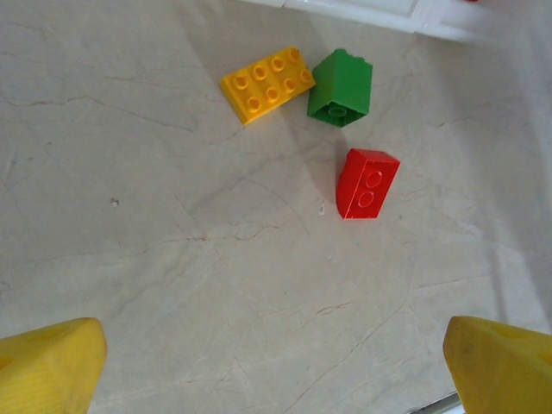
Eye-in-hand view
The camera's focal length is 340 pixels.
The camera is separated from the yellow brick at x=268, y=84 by 0.226 m.
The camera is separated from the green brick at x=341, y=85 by 0.225 m.
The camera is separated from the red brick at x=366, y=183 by 0.237 m.
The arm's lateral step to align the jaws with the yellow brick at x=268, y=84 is 0.002 m to the left.
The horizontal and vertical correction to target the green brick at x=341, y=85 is 0.046 m to the right and 0.047 m up.
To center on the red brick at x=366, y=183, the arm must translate right.
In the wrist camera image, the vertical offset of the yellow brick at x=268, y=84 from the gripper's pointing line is 0.048 m up.
